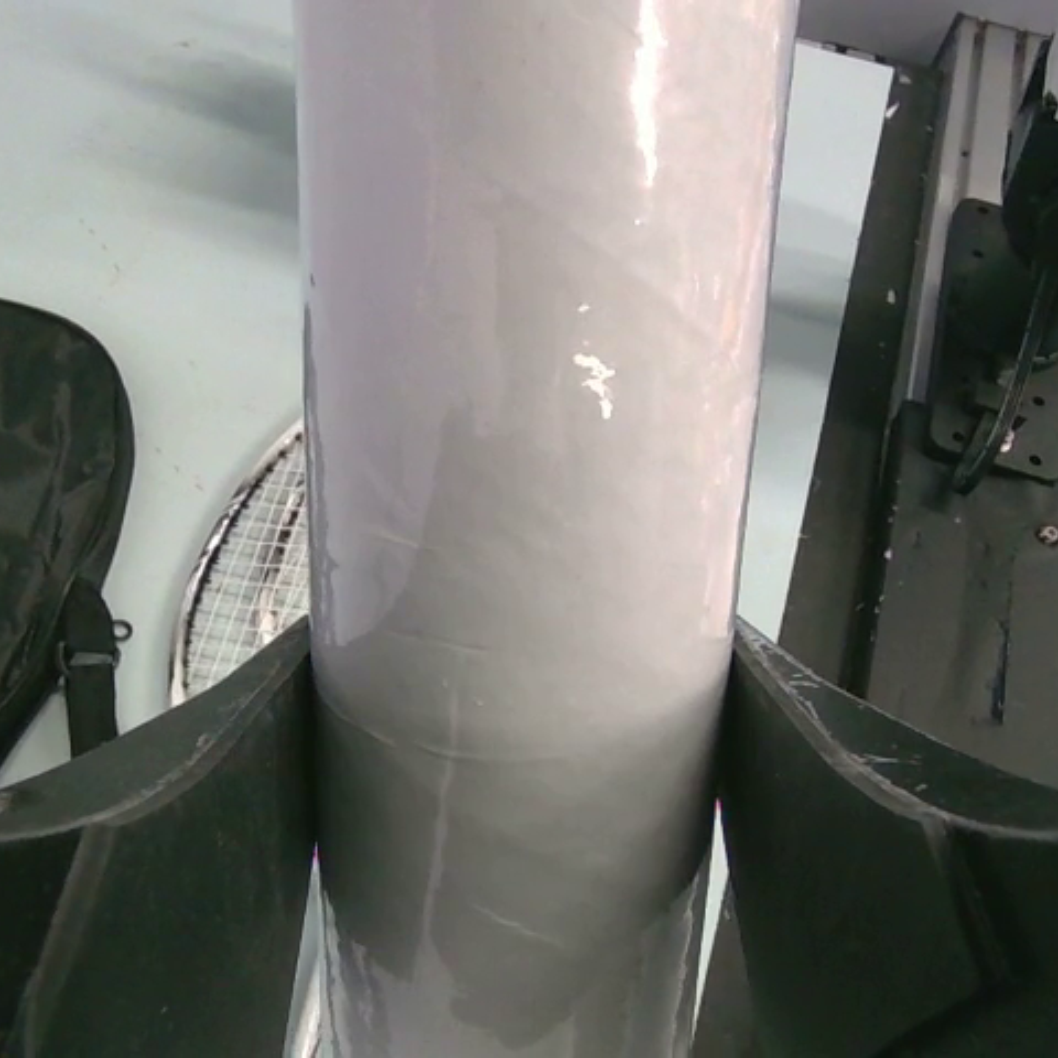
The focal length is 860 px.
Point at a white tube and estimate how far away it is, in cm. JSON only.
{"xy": [541, 177], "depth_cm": 8.6}
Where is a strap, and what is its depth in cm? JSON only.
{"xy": [91, 651], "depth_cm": 35.8}
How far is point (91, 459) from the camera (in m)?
0.400
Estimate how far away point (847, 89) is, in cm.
59.5
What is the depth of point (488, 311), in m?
0.088
